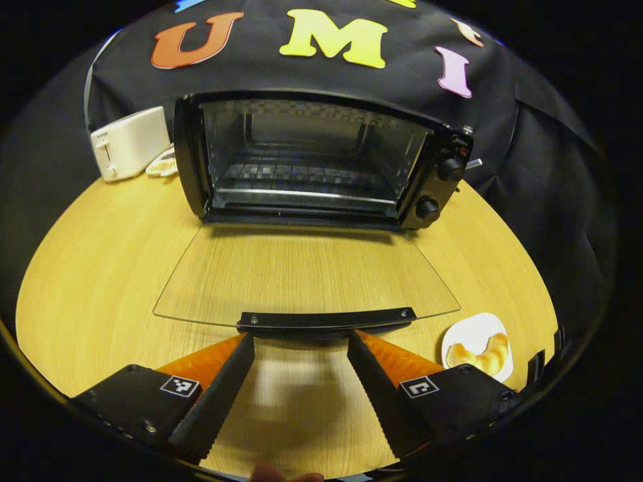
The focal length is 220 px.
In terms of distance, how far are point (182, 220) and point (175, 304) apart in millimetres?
140

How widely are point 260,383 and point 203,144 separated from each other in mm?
255

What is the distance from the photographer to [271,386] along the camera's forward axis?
13.1 centimetres

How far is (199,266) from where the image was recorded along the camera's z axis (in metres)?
0.20

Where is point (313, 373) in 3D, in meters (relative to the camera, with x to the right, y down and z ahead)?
(-0.004, 0.126, 0.146)

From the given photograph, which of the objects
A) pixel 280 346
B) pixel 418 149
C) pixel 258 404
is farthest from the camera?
pixel 418 149

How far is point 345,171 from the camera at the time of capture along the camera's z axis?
30.4 centimetres

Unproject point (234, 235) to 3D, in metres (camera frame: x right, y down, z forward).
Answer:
(-0.104, -0.007, 0.243)

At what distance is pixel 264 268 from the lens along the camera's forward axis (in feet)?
0.71

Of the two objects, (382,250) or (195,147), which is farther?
(382,250)

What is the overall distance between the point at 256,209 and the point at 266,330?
0.15 m

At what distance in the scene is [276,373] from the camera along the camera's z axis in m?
0.14

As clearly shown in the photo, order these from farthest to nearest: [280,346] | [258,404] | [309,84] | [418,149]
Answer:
[309,84] > [418,149] > [280,346] > [258,404]

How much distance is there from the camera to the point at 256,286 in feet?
0.65

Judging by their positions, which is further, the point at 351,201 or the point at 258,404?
the point at 351,201

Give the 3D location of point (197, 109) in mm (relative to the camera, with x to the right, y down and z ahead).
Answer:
(-109, -138, 134)

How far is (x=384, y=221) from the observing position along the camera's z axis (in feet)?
0.88

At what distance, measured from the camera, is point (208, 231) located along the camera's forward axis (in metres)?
0.24

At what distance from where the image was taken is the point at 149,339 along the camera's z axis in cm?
12.9

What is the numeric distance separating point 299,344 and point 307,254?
11.3 centimetres

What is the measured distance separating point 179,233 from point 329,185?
207 mm

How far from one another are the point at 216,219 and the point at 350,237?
166 mm

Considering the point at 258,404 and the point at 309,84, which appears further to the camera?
the point at 309,84
